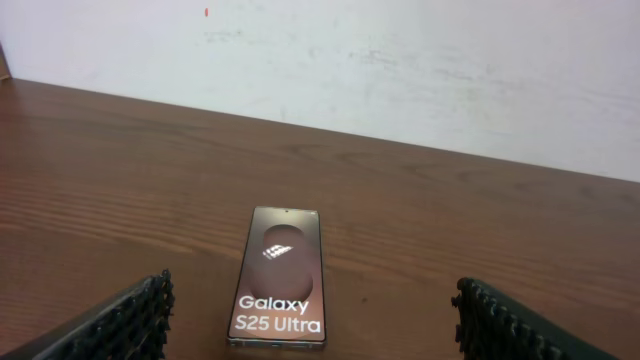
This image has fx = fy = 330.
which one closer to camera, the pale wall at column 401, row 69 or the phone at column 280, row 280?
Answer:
The phone is closest.
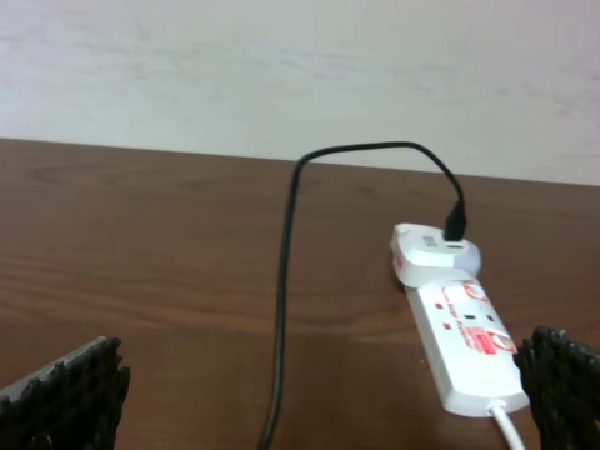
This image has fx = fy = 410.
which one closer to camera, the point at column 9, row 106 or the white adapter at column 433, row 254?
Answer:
The white adapter at column 433, row 254 is closest.
